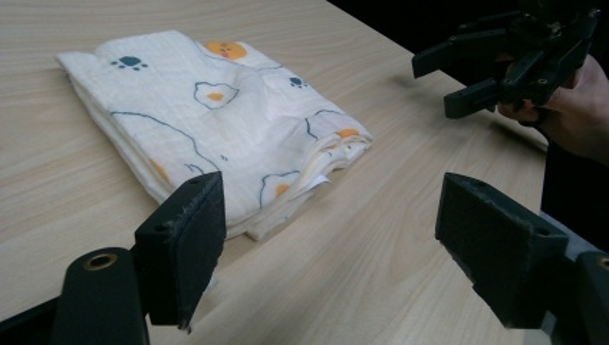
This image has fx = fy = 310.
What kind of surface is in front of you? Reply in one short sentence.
It is a light surface with a wood-grain look.
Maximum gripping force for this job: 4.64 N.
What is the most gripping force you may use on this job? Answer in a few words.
4.64 N
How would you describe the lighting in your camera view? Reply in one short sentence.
The lighting is rather dim, with a dark area at the upper right.
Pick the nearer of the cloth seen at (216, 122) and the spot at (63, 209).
Should be the spot at (63, 209).
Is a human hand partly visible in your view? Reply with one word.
Yes
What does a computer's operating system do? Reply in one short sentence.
It manages the computer's hardware and lets other programs run on it.
